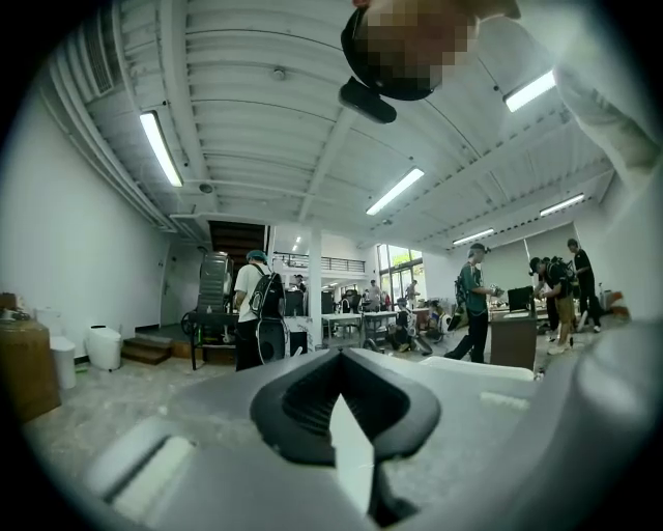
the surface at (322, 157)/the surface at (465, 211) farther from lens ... The surface at (465, 211)
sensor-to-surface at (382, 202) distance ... 228 centimeters
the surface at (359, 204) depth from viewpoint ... 284 centimeters
